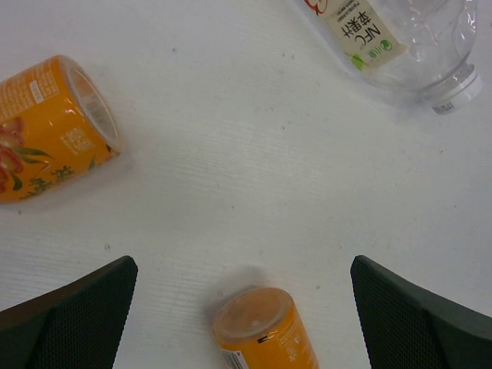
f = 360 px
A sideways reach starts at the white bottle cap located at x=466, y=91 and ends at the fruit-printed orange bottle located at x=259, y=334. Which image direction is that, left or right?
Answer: left
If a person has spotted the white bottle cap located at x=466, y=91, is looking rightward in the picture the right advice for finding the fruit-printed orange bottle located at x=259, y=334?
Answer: no
